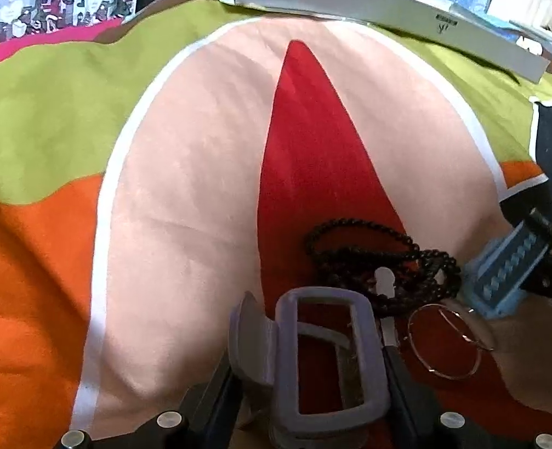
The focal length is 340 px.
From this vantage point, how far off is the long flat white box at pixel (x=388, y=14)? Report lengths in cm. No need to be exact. about 24 cm
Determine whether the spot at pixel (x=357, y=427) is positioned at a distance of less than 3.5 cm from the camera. no
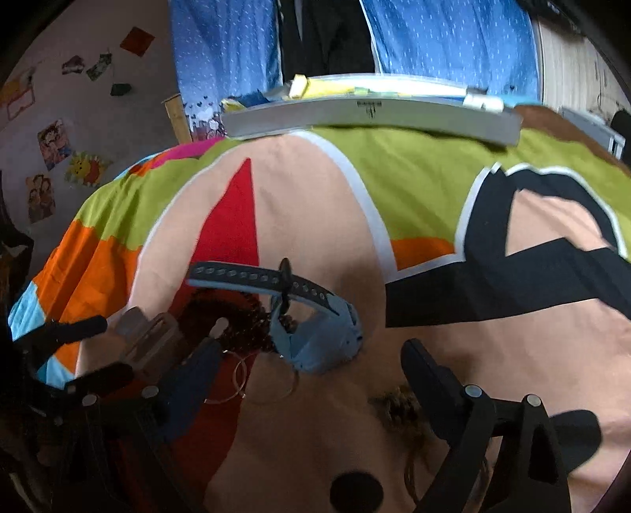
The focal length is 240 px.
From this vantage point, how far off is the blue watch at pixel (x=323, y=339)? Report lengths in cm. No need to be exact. about 15 cm
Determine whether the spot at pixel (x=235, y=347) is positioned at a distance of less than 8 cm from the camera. no
